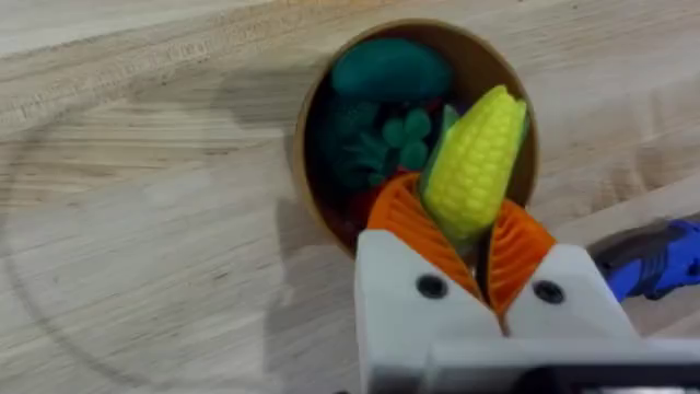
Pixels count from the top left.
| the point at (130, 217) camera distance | 0.27 m |
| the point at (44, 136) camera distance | 0.26 m |
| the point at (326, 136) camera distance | 0.24 m |
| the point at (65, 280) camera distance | 0.26 m |
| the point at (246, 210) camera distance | 0.29 m |
